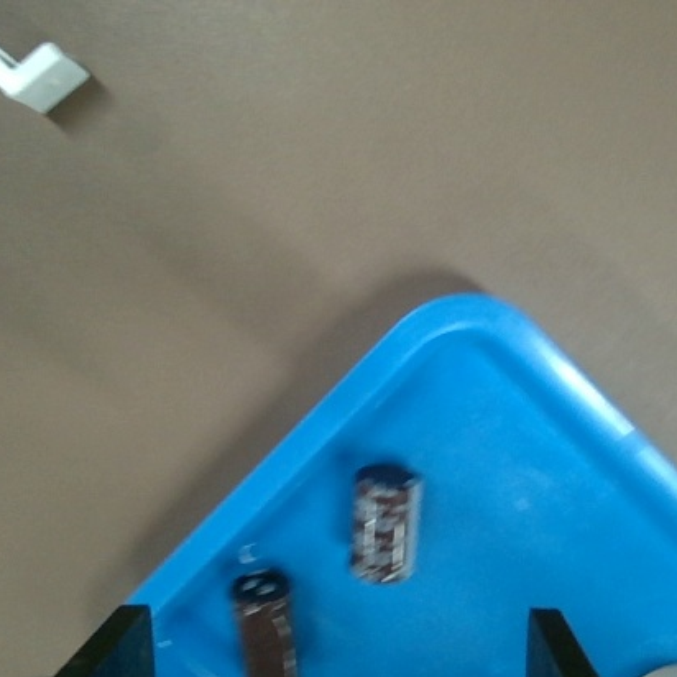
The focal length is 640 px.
**Question:** Is the electrolytic capacitor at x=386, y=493 more than 3.9 cm off-axis relative to the gripper? (Y/N)
**Answer:** N

**Question:** Along the camera's axes, how far is it from the electrolytic capacitor at x=386, y=493 to the white curved bracket at x=48, y=74 in each of left/right, up/down and forward/back? Answer in cm. Count right and up and forward as positive.
**Answer:** [-12.4, 15.8, -3.7]

